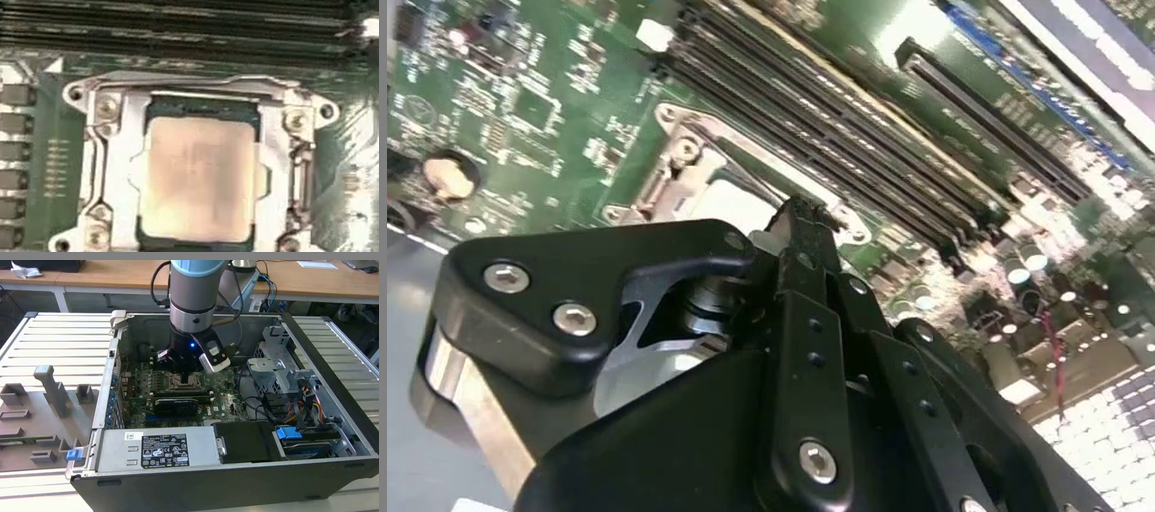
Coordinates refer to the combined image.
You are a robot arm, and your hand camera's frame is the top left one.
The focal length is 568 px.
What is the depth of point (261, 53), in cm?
21.2
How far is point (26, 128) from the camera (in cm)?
20.6
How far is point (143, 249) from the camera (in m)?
0.201
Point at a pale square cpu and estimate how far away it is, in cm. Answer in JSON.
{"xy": [194, 184], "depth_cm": 20.0}
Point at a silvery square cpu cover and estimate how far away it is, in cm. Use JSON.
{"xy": [97, 170], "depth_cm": 20.4}
